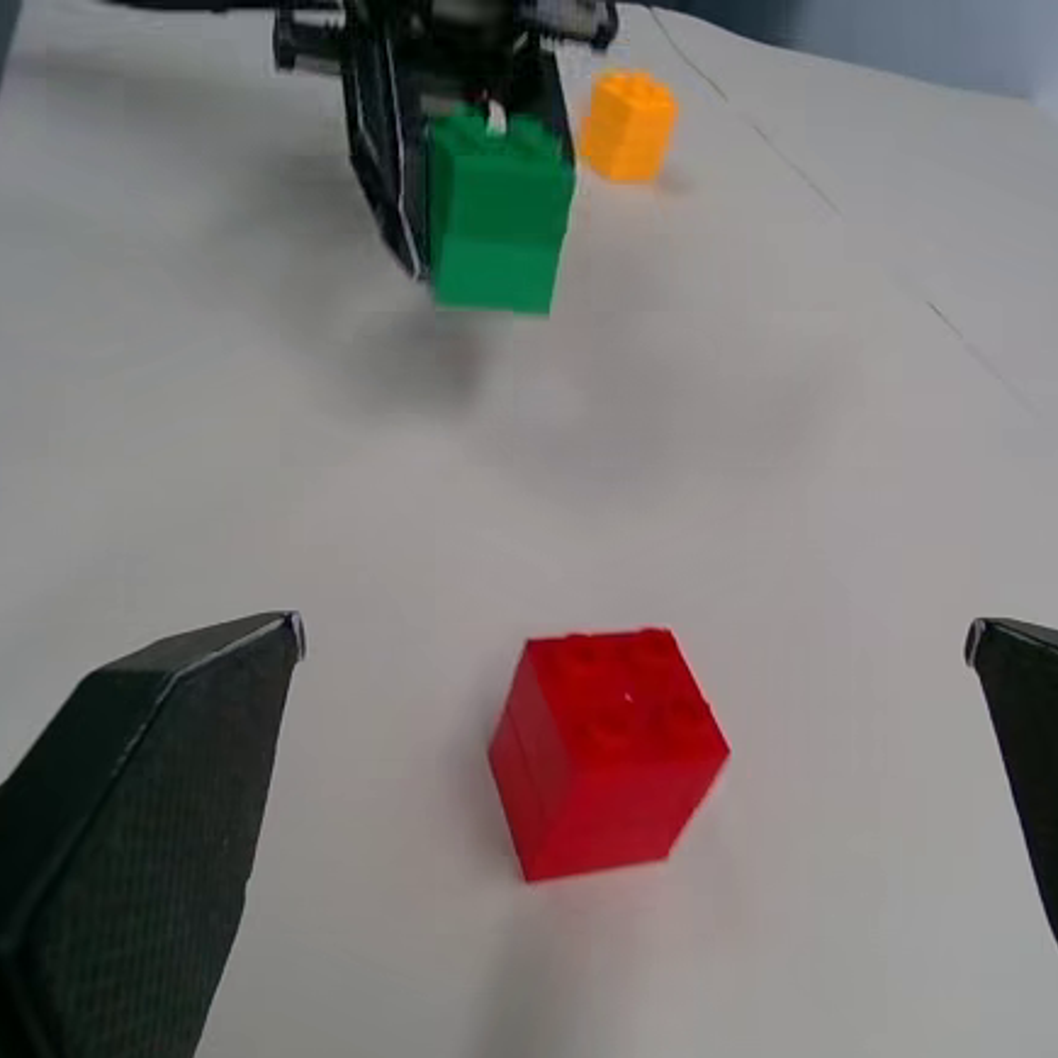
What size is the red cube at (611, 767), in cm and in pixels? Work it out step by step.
Actual size ≈ 4.6 cm
Edges: (587, 636), (629, 863)
Size in the image = √((629 − 587)² + (863 − 636)²) = 231 px
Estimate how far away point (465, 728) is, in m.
0.205
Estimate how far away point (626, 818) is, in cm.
17.5
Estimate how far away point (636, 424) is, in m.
0.300
